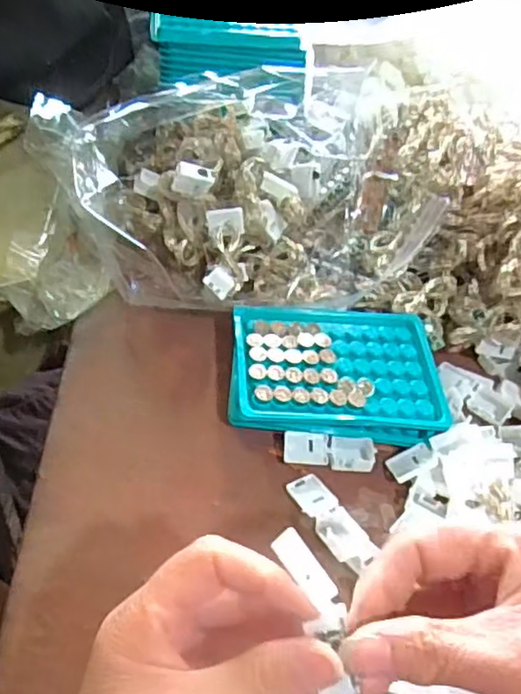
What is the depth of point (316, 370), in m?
0.41
